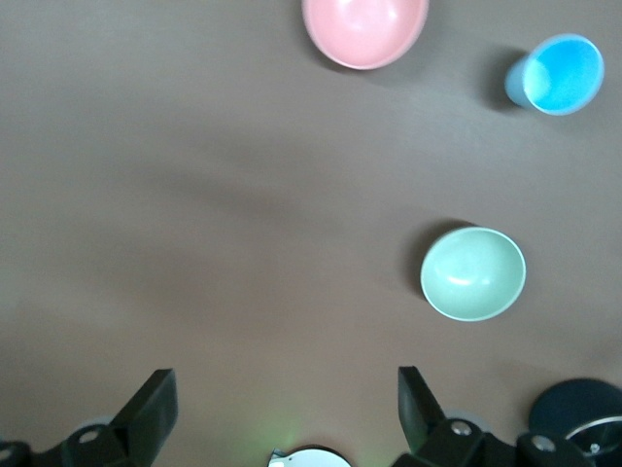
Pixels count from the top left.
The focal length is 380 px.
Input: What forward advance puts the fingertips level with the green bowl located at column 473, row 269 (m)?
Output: 0.370 m ahead.
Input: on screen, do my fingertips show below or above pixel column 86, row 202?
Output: The fingertips appear below pixel column 86, row 202 in the photo.
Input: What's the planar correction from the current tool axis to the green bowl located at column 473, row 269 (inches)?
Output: The gripper should go 9.6 in to the right and 1.3 in down.
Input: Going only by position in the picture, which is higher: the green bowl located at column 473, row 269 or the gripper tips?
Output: The green bowl located at column 473, row 269 is higher in the picture.
